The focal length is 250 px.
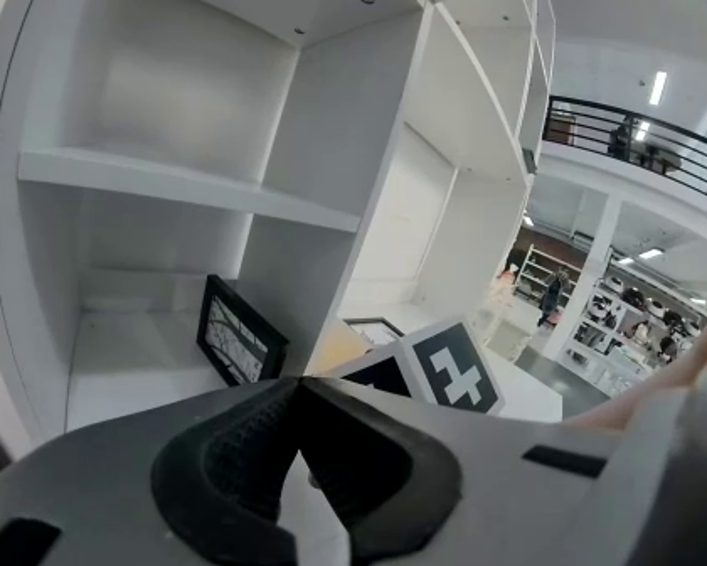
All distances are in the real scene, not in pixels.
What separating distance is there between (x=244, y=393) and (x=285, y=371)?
0.249 meters

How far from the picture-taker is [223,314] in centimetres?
28.0

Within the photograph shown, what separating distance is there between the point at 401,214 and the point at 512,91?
1.372 feet

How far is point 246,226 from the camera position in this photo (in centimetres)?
40.4

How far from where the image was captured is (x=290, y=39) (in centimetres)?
27.0

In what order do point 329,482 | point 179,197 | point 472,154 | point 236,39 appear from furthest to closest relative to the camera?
point 472,154
point 236,39
point 179,197
point 329,482

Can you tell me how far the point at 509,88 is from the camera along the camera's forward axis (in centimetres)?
45.5

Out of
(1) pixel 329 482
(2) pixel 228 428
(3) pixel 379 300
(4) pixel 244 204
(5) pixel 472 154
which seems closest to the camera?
(2) pixel 228 428

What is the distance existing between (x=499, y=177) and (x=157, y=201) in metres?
0.904

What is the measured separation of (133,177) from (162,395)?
0.249 m

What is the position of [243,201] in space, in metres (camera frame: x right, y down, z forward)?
(-0.071, -0.053, 0.149)

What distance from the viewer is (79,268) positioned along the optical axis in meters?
0.227

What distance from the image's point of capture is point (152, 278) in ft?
1.022

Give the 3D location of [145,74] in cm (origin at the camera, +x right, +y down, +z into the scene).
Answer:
(-25.5, -26.7, 19.0)

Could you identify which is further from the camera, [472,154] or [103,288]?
[472,154]

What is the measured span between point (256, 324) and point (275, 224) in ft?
0.497

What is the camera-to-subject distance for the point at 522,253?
7030 millimetres

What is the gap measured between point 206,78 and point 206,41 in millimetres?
56

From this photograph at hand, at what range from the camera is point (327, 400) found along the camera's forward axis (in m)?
0.091

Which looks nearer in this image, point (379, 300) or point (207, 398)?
point (207, 398)

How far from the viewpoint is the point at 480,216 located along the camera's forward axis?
806 millimetres

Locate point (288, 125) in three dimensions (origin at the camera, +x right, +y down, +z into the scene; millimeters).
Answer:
(-87, -230, 318)

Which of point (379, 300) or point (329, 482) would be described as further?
point (379, 300)
